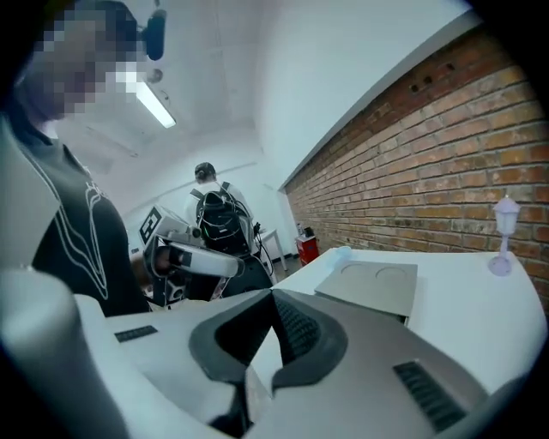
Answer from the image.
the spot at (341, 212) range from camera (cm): 104.9
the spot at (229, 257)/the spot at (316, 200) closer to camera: spot at (229, 257)
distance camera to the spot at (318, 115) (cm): 69.4
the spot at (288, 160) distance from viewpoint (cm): 145.5
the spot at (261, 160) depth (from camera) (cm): 248.4
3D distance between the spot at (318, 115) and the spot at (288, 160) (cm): 77.2
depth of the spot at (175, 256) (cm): 15.4
